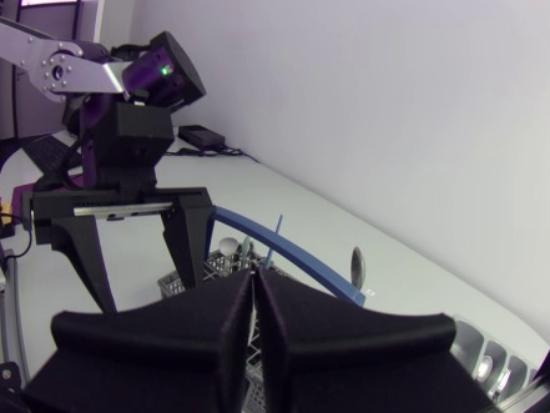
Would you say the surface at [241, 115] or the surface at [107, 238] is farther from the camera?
the surface at [241, 115]
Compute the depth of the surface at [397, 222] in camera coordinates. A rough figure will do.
769mm
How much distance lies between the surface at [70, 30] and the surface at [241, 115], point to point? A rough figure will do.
3983mm
